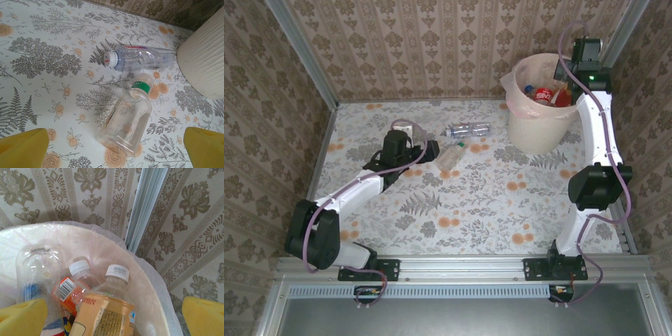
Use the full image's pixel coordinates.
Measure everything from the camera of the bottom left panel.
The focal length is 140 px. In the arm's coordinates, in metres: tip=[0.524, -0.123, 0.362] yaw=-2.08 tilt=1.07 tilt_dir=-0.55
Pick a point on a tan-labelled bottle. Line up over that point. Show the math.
Tan-labelled bottle: at (108, 301)
Going straight down, the gripper lands at: (111, 316)
Gap right in the picture ≈ -0.003 m
Gap up in the picture ≈ 0.013 m
Picture right, in the arm's axes = (cos(yaw), sin(yaw)) = (cos(-2.08), sin(-2.08)) = (-0.487, -0.873)
Picture up, in the arm's axes = (-sin(yaw), cos(yaw)) = (0.873, -0.487)
Move = gap right · picture right + gap up · picture up = -0.003 · (-0.487, -0.873) + 0.013 · (0.873, -0.487) = (0.013, -0.004) m
Target = tip + move = (0.524, -0.123) + (0.013, -0.004) = (0.537, -0.127) m
Length of the move = √(0.013² + (-0.004)²) = 0.014 m
Lined up to begin with (within 0.02 m)? 0.014 < 0.02, so yes
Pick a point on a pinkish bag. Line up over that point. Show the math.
Pinkish bag: at (147, 283)
Going straight down, the gripper lands at: (111, 316)
Gap right in the picture ≈ 0.041 m
Gap up in the picture ≈ 0.035 m
Picture right, in the arm's axes = (cos(yaw), sin(yaw)) = (cos(-2.08), sin(-2.08)) = (-0.487, -0.873)
Picture up, in the arm's axes = (-sin(yaw), cos(yaw)) = (0.873, -0.487)
Move = gap right · picture right + gap up · picture up = 0.041 · (-0.487, -0.873) + 0.035 · (0.873, -0.487) = (0.011, -0.053) m
Target = tip + move = (0.524, -0.123) + (0.011, -0.053) = (0.535, -0.176) m
Length of the move = √(0.011² + (-0.053)²) = 0.054 m
Lined up to begin with (within 0.02 m)? 0.054 ≥ 0.02, so no
